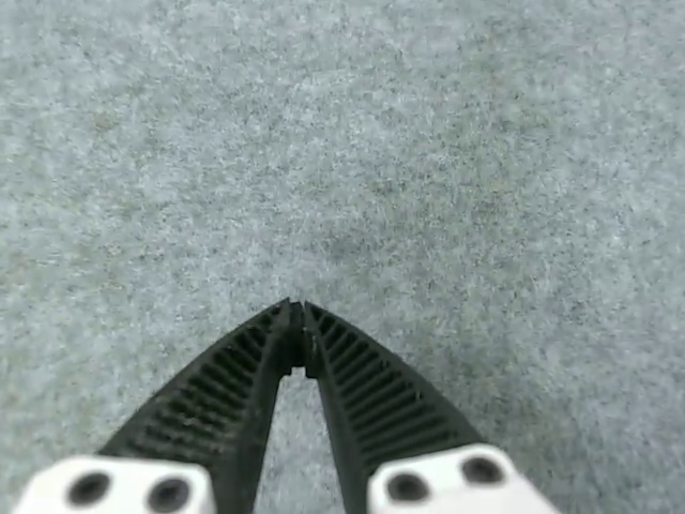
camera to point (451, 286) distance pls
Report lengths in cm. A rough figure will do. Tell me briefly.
Depth: 18 centimetres.
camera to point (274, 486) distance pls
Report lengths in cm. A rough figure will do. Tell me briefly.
Depth: 16 centimetres.
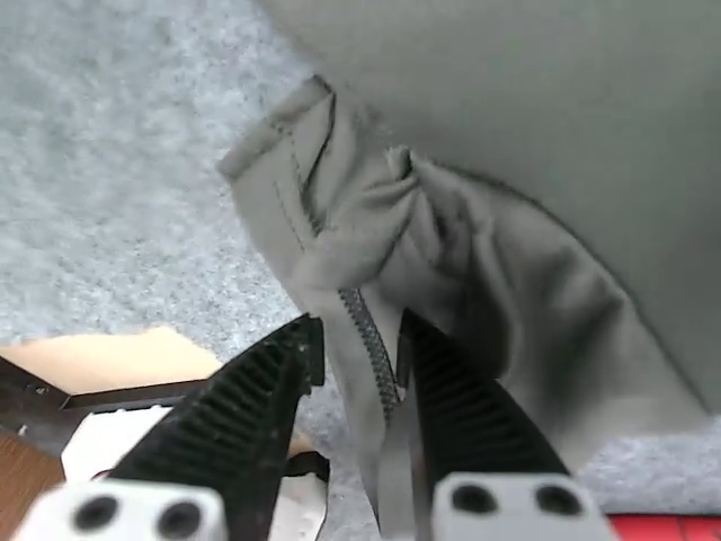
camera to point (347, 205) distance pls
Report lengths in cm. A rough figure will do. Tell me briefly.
Depth: 12 centimetres.
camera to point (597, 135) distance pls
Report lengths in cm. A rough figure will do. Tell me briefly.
Depth: 11 centimetres.
